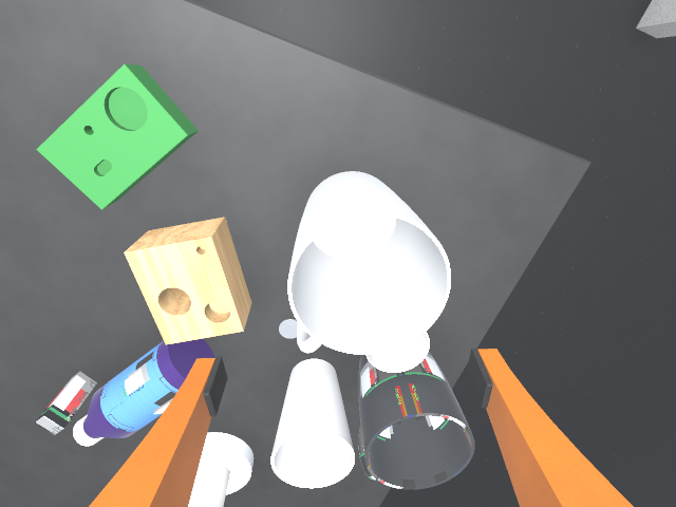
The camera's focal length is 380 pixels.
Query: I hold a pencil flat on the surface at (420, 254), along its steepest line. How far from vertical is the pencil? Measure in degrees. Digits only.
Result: 3
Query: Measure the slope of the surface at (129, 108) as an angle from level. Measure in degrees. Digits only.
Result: 0
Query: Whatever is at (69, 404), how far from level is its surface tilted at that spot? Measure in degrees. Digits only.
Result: 90
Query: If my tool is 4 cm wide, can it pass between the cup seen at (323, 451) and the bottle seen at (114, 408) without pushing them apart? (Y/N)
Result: Y
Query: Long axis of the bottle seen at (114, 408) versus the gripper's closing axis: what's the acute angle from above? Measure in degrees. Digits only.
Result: 35
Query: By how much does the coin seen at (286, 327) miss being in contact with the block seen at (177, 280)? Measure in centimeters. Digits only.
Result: 4
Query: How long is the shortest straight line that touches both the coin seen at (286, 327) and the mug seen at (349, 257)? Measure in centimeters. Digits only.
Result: 6
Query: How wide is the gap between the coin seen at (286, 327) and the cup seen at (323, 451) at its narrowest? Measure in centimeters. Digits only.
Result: 3
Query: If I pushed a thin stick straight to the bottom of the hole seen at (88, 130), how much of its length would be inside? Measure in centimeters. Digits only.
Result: 1
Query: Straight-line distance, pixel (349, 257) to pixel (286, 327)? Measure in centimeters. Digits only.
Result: 10
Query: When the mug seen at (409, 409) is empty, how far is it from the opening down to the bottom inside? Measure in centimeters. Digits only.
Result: 11
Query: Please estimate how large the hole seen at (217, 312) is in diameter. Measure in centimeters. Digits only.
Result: 2
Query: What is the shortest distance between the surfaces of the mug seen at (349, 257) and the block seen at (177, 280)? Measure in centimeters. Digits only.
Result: 5
